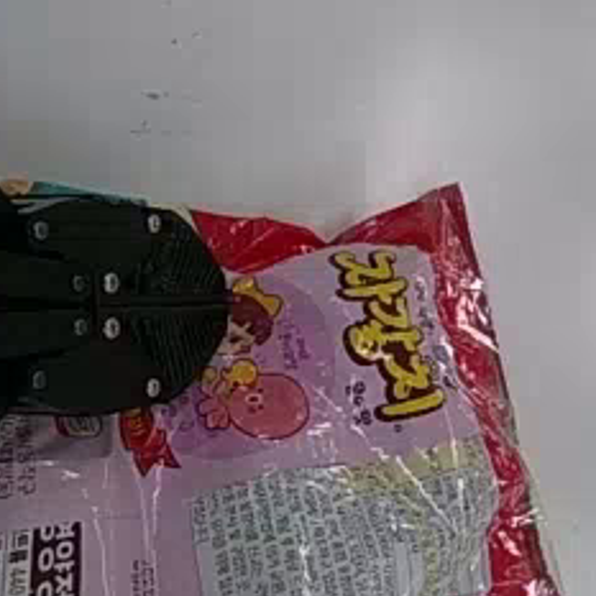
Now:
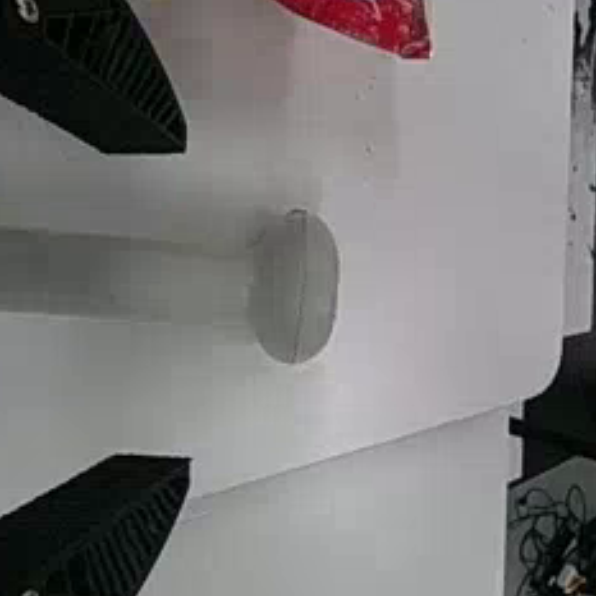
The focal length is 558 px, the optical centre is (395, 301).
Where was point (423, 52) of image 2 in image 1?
out of view
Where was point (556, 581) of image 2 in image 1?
out of view
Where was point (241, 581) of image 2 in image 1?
out of view
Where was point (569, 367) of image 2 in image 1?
out of view
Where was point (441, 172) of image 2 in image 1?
out of view
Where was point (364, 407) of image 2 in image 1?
out of view
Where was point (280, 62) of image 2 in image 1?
out of view
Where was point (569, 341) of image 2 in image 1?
out of view
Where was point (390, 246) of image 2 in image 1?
out of view
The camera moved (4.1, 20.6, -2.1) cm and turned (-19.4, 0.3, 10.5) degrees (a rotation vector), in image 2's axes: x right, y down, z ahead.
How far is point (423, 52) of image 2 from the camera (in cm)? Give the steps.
In image 1: out of view, so can't triangulate
Depth by eye ≈ 26.7 cm
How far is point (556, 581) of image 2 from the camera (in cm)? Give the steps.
In image 1: out of view, so can't triangulate
Depth by eye ≈ 191.5 cm
